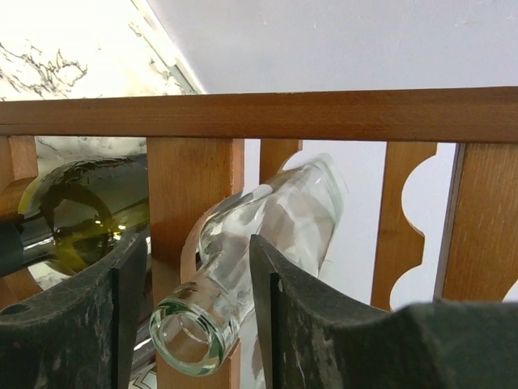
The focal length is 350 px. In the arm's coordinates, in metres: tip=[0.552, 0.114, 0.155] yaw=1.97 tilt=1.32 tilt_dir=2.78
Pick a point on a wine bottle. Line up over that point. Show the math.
Wine bottle: pixel (84, 203)
Spot straight below the gripper: (199, 241)
Offset right in the image ≈ 0.025 m, ignoring height (the point only appears left of the landing spot because of the viewpoint)
Offset up in the image ≈ 0.011 m
Image right, in the arm's axes = (cos(yaw), sin(yaw)) = (cos(1.97), sin(1.97)) = (-0.389, 0.921)
Image up, in the arm's axes = (-sin(yaw), cos(yaw)) = (-0.921, -0.389)
Move = offset right × image right + offset up × image up = 0.025 × (-0.389, 0.921) + 0.011 × (-0.921, -0.389) = (-0.020, 0.019) m
Target = tip + move = (0.552, 0.114) + (-0.020, 0.019) = (0.532, 0.133) m
Length of the move = √((-0.020)² + 0.019²) = 0.028 m
Lined up to begin with (within 0.02 m)? 0.028 ≥ 0.02, so no
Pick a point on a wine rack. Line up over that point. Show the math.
Wine rack: pixel (494, 119)
Spot straight below the gripper: (199, 241)
Offset right in the image ≈ -0.018 m, ignoring height (the point only appears right of the landing spot because of the viewpoint)
Offset up in the image ≈ 0.045 m
Image right, in the arm's axes = (cos(yaw), sin(yaw)) = (cos(1.97), sin(1.97)) = (-0.389, 0.921)
Image up, in the arm's axes = (-sin(yaw), cos(yaw)) = (-0.921, -0.389)
Move = offset right × image right + offset up × image up = -0.018 × (-0.389, 0.921) + 0.045 × (-0.921, -0.389) = (-0.034, -0.034) m
Target = tip + move = (0.552, 0.114) + (-0.034, -0.034) = (0.518, 0.080) m
Length of the move = √((-0.034)² + (-0.034)²) = 0.048 m
Lined up to begin with (within 0.02 m)? 0.048 ≥ 0.02, so no
